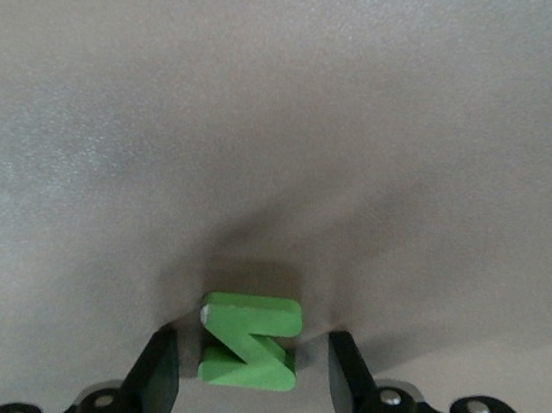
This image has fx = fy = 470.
Query: What depth would a depth sensor at the camera report for point 361,350 (inches)?
Result: I'd estimate 6.1in.
Query: Tell me the distance from the viewpoint to point 495,0. I need it in inches.
Result: 4.6in.
Query: Estimate how far from the lens point 276,356 is. I need it in inches.
Result: 5.8in, roughly.
Query: Distance from camera to point 337,99: does it exceed 2.4in? Return a boolean.
Result: true
